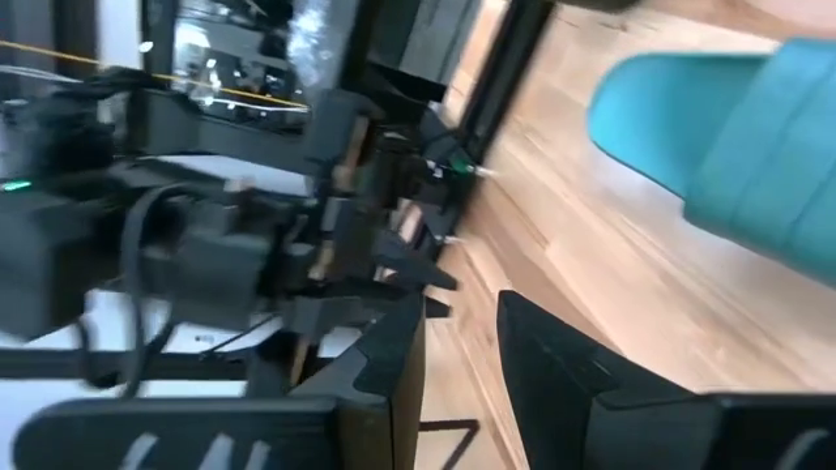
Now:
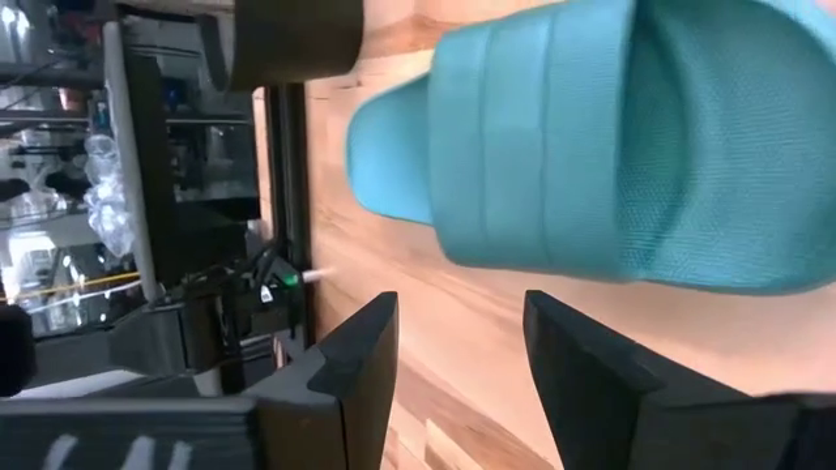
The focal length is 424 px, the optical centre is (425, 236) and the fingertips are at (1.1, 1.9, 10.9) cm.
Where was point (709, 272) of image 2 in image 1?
out of view
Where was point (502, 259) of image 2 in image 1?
[740, 233]
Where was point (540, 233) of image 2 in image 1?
[790, 229]
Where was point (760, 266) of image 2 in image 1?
out of view
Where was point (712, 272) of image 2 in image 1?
out of view
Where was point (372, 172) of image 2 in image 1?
[616, 116]
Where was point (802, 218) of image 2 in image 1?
out of view
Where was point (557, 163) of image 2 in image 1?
out of view
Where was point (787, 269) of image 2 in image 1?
out of view
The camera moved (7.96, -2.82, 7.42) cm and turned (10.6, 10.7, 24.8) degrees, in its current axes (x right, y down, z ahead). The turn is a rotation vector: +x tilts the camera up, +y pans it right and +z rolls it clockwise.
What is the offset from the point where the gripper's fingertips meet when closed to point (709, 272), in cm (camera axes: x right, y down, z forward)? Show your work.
Match in image 1: out of view, so can't triangulate
Estimated depth ≈ 13.2 cm
Right of the camera ≈ 9.0 cm
Down from the camera ≈ 1.1 cm
From the fingertips = (right, down, depth) - fingertips = (9.0, 1.1, 13.2) - (1.1, 1.9, 10.9) = (7.9, -0.8, 2.3) cm
Would closing now pinch that exact spot? no
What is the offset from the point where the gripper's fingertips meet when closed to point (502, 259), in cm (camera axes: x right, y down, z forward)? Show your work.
Match in image 1: (740, 233)
Lens distortion: small
Without the rotation = (740, 233) rotated by (-10.6, -10.7, -24.8) degrees = (620, 204)
Parallax in x = 620 - 502 = 118 px
Pixels from centre = 620 - 425 = 195 px
Depth = (focal length * move right - pixels from centre * move ahead) / parallax = (424 * 7.96 - 195 * 7.42) / 118 = (3375.04 - 1446.9) / 118 = 1928.14 / 118 = 16.3 cm
Right of the camera = (x - centre x) * depth / focal length = (502 - 425) * 16.3 / 424 = 3.0 cm
Down from the camera = (y - centre y) * depth / focal length = (259 - 236) * 16.3 / 424 = 0.9 cm
From the fingertips = (right, down, depth) - fingertips = (3.0, 0.9, 16.3) - (1.1, 1.9, 10.9) = (1.9, -1.0, 5.4) cm
Would closing now pinch that exact spot? no
